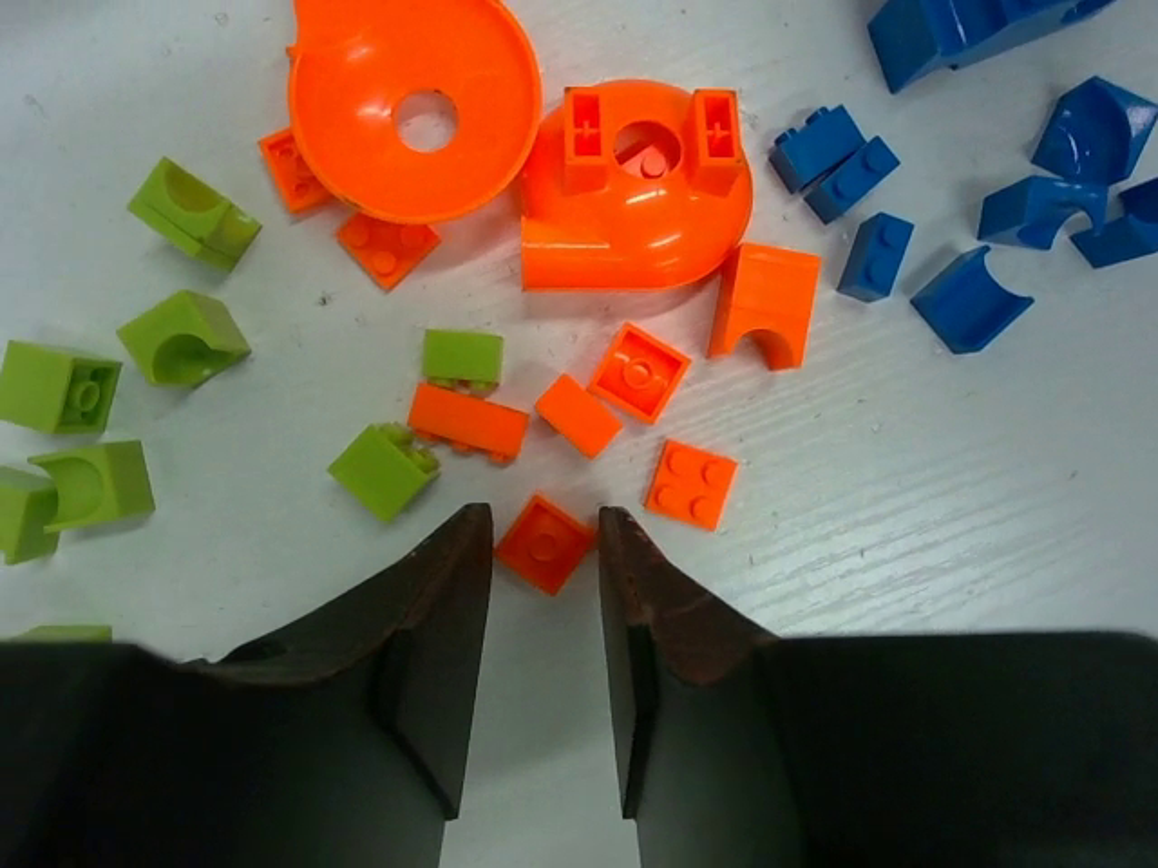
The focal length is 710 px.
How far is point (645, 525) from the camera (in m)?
0.156
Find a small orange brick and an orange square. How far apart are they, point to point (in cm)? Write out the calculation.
Small orange brick: pixel (545, 545), depth ≈ 15.0 cm
Orange square: pixel (692, 483), depth ≈ 15.2 cm
Difference in the image plane ≈ 3.4 cm
Depth difference = 15.2 - 15.0 = 0.2 cm
Distance = sqrt(difference in the image plane^2 + depth difference^2) = sqrt(3.4^2 + 0.2^2) = 3.4 cm
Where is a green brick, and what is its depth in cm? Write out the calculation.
Position in the image: (384, 471)
Opposite edges: (355, 438), (416, 498)
Span in pixels = sqrt((416 - 355)^2 + (498 - 438)^2) = 86 px
True span ≈ 1.7 cm
Distance = focal length * true span / span in pixels = 710 * 1.7 / 86 = 14.0 cm
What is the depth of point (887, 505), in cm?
15.6
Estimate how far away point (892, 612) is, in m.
0.158
